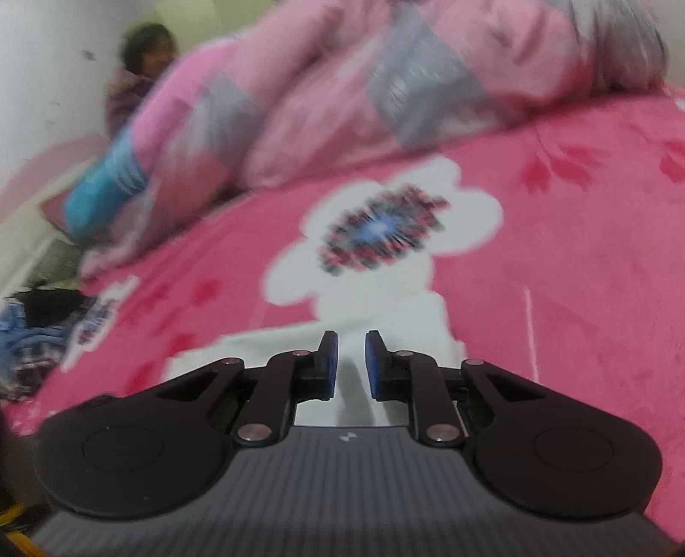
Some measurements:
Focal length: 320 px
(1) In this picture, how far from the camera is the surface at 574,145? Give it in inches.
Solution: ~10.8 in
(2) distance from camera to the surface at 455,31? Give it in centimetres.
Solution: ~31.8 cm
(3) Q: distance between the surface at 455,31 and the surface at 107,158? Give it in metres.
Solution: ~0.751 m
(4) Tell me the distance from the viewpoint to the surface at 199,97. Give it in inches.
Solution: ~21.7 in
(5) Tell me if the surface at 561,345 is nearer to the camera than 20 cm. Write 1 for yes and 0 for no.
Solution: 1
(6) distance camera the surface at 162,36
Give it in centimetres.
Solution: ~74.0 cm
